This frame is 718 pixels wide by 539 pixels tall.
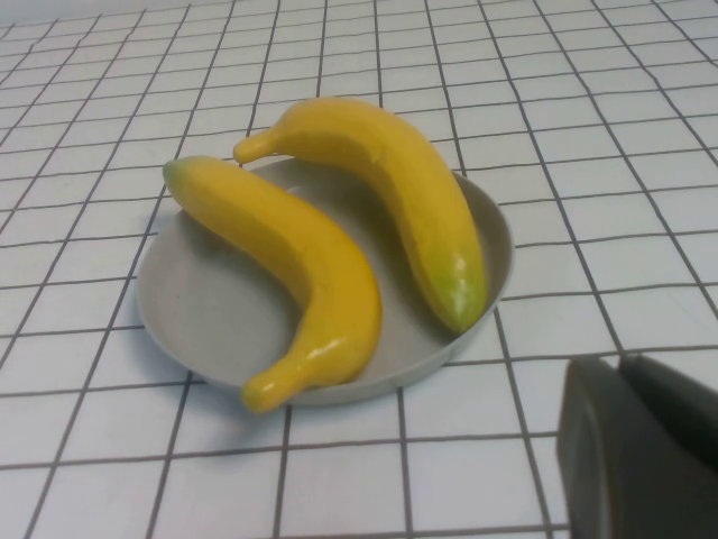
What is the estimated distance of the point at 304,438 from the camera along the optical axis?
0.283 m

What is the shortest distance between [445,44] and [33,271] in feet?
1.197

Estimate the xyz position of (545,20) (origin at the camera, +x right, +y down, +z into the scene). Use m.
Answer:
(0.159, -0.222, 0.578)

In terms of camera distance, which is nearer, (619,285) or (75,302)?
(619,285)

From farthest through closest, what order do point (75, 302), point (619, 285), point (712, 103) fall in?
point (712, 103) > point (75, 302) > point (619, 285)

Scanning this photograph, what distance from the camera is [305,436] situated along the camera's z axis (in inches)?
11.15

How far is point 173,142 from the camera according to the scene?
0.491 m

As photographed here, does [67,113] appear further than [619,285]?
Yes

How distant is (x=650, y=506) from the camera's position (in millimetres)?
66

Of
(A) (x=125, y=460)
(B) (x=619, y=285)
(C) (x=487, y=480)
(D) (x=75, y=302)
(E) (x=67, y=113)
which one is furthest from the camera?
(E) (x=67, y=113)

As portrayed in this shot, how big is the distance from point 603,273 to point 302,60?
34.3 cm

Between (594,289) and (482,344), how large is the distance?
0.216ft

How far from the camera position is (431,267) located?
1.007ft

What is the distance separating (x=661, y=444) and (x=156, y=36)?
2.185 ft

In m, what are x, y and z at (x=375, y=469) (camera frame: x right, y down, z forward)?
(0.007, 0.073, 0.268)

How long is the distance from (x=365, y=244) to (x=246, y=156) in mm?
91

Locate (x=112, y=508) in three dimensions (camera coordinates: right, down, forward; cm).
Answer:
(-9.5, 8.7, 26.8)

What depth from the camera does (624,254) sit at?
1.142ft

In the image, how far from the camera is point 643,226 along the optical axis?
36.2cm

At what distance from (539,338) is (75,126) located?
0.397 meters

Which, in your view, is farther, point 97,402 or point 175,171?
point 175,171

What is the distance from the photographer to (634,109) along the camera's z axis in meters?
0.454

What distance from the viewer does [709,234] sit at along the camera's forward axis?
353mm
